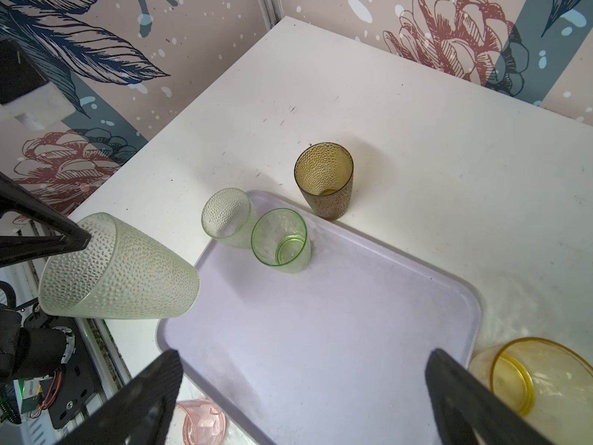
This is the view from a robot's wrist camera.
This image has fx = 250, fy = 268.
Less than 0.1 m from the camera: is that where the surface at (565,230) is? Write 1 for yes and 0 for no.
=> 0
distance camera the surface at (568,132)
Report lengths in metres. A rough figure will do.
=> 0.35 m
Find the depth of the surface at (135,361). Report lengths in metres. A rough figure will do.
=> 0.38 m
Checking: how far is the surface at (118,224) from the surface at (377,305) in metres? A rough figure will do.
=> 0.30 m
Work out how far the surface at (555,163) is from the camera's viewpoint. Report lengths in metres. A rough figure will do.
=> 0.34 m
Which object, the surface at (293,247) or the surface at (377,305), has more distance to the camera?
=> the surface at (293,247)
